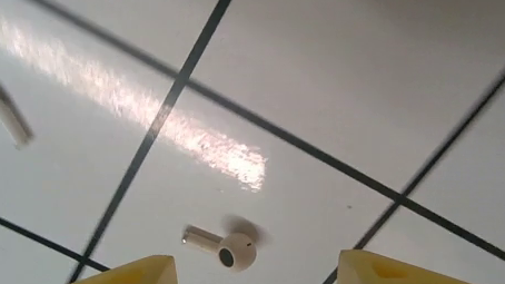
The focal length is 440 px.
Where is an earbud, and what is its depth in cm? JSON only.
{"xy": [236, 251], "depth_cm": 17.6}
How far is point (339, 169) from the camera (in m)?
0.174
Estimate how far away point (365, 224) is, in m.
0.183
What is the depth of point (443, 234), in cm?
18.3
